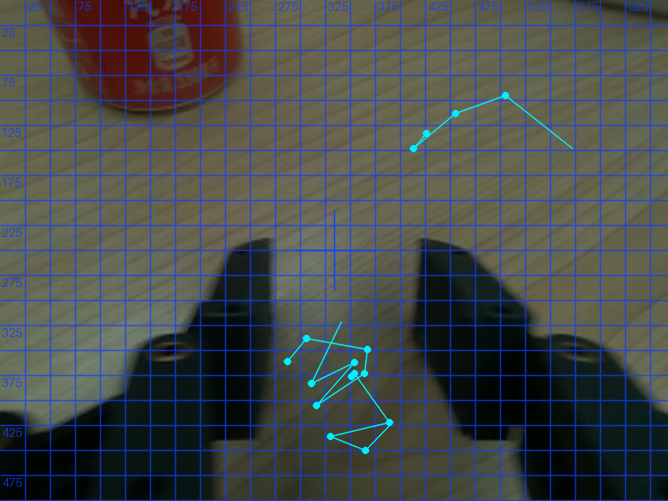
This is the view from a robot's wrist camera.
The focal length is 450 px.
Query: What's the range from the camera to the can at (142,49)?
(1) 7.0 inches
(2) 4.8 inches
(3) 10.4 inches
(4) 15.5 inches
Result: (2) 4.8 inches
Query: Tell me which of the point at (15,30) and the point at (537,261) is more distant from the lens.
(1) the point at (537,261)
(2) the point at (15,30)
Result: (2) the point at (15,30)
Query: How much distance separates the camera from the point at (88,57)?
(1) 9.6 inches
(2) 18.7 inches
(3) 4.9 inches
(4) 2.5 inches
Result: (3) 4.9 inches
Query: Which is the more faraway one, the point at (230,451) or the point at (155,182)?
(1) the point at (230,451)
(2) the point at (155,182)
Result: (2) the point at (155,182)
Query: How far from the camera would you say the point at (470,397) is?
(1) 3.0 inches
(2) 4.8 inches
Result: (1) 3.0 inches
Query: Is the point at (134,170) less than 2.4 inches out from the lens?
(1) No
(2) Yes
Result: (1) No
